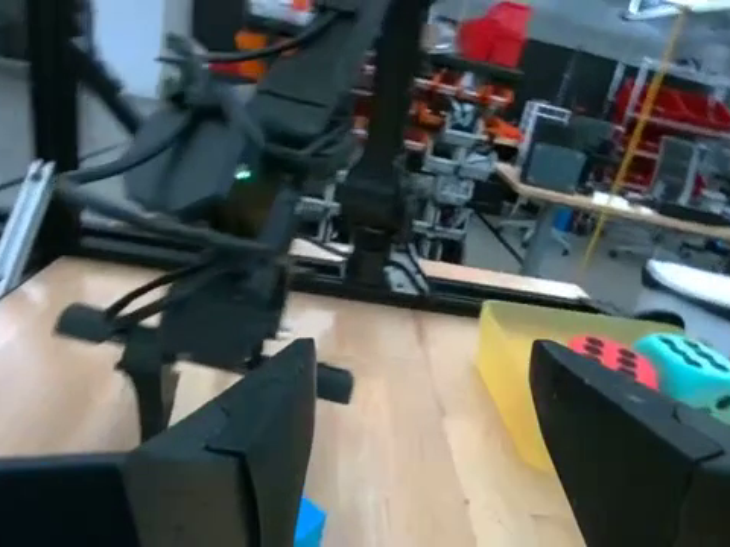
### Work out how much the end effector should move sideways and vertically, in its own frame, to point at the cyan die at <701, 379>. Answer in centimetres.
right: 27.1 centimetres / down: 18.1 centimetres

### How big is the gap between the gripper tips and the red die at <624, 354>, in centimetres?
39.2 centimetres

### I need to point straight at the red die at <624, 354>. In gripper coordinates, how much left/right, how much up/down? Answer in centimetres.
right: 20.5 centimetres / down: 16.4 centimetres

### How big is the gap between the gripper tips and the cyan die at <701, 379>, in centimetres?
42.9 centimetres

